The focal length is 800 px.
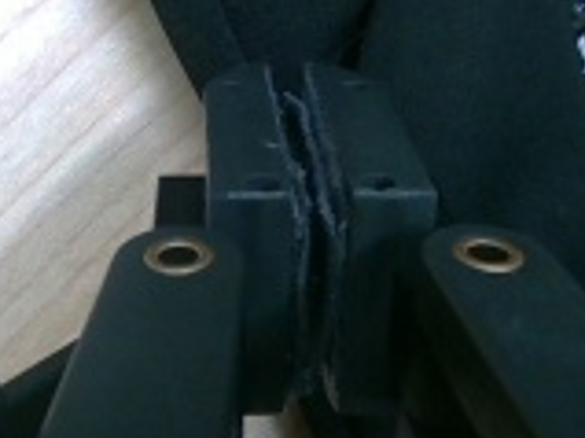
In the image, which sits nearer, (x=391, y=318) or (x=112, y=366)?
(x=112, y=366)

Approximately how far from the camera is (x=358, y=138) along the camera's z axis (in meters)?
0.089

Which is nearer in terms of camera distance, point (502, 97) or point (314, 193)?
point (314, 193)

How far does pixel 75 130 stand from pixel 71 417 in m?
0.063

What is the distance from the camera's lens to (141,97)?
115 mm

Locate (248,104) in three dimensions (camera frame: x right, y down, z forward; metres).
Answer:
(-0.005, -0.014, 0.096)

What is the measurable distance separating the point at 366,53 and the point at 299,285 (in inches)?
1.68

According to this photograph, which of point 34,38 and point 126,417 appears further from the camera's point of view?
point 34,38

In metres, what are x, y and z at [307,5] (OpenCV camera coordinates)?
(0.002, -0.031, 0.113)

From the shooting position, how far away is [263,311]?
84 millimetres

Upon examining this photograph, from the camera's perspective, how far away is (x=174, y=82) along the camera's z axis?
11.4 centimetres

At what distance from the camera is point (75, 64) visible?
113mm

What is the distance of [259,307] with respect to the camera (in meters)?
0.084

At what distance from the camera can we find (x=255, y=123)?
92mm

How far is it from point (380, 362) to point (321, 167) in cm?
2.2

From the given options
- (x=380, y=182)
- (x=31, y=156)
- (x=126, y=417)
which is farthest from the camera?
(x=31, y=156)

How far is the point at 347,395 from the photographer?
0.286ft

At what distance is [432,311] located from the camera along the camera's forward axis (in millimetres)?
72

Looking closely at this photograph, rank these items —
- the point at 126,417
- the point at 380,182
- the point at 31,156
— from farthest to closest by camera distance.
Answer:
1. the point at 31,156
2. the point at 380,182
3. the point at 126,417

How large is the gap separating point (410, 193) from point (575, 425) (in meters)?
0.031

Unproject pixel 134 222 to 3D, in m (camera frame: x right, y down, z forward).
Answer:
(-0.022, 0.000, 0.111)

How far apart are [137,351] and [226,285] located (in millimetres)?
11
